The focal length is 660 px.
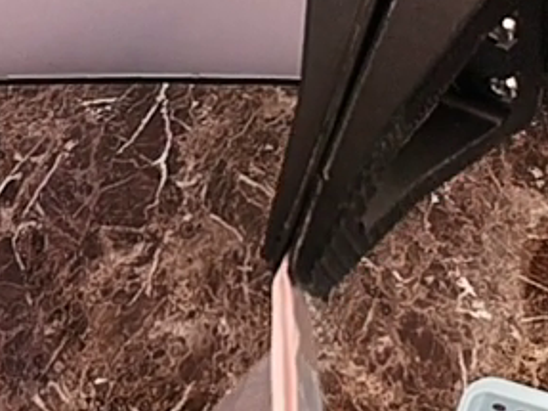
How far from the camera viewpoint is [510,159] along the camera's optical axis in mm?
597

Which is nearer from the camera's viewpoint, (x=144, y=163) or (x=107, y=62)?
(x=144, y=163)

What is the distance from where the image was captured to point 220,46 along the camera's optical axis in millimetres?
737

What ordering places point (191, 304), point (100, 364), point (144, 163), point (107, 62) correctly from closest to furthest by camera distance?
point (100, 364) < point (191, 304) < point (144, 163) < point (107, 62)

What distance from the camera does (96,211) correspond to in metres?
0.575

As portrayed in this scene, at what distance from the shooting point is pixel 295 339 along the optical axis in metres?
0.117

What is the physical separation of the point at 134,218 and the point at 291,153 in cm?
46.2

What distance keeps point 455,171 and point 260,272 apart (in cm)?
38.2

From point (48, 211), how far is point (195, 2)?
0.933ft

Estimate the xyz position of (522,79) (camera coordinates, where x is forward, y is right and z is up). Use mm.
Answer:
(139, 56, 28)

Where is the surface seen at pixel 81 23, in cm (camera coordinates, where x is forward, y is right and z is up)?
(73.6, -22.9, 21.5)

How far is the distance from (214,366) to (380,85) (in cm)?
38.1

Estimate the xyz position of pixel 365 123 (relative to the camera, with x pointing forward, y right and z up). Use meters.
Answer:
(0.116, 0.016, 0.015)

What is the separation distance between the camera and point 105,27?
736 mm

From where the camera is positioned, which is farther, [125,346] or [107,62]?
[107,62]

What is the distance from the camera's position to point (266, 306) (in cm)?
49.8

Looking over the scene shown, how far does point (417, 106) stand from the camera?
115 millimetres

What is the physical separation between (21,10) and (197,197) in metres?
0.362

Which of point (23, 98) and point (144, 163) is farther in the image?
point (23, 98)

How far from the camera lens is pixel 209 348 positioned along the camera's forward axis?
0.474 metres

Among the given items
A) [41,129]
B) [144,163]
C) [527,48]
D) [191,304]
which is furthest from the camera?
[41,129]

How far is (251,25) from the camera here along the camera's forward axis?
2.334 feet

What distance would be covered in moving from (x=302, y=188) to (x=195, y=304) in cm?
39.4
